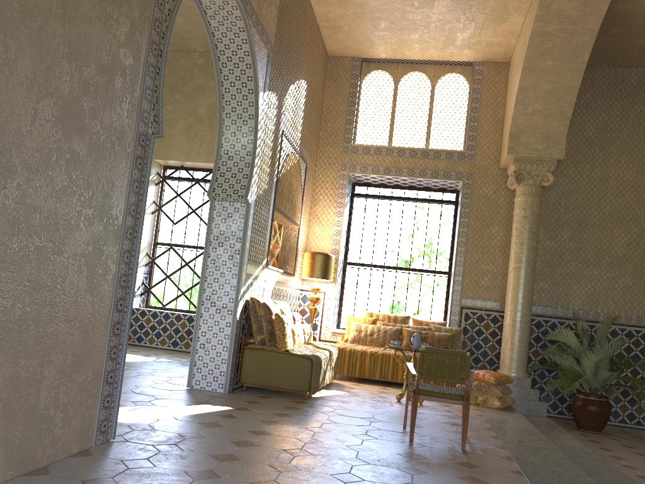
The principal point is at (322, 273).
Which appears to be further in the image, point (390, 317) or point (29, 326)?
point (390, 317)

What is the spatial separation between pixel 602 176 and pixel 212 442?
443 inches

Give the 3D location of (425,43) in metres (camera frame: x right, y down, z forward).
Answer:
(2.43, -5.40, 13.14)

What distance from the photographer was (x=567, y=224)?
13.1 metres

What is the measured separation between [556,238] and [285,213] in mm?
6459

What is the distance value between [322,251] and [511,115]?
17.6ft

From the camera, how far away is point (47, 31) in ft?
13.5

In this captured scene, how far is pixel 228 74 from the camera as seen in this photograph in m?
8.91

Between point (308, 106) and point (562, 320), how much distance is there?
7.66 m

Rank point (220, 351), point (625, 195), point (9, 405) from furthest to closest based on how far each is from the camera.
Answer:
1. point (625, 195)
2. point (220, 351)
3. point (9, 405)

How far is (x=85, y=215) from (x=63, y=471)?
83.6 inches

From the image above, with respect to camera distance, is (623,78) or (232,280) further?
(623,78)

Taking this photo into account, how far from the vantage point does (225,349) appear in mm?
9023

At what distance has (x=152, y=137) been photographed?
5.73m

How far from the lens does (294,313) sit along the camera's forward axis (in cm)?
1144

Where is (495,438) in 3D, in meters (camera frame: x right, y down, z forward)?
(2.43, 2.32, 7.85)

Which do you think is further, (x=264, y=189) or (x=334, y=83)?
(x=334, y=83)

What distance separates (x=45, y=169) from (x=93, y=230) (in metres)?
0.81

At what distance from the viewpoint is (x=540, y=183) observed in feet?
40.8

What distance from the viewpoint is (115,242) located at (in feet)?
17.4

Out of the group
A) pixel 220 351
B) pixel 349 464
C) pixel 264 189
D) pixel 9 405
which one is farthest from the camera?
pixel 264 189

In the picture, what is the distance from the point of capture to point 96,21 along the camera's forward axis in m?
4.66

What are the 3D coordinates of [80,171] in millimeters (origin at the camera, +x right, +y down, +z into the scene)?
(-2019, -853, 4662)
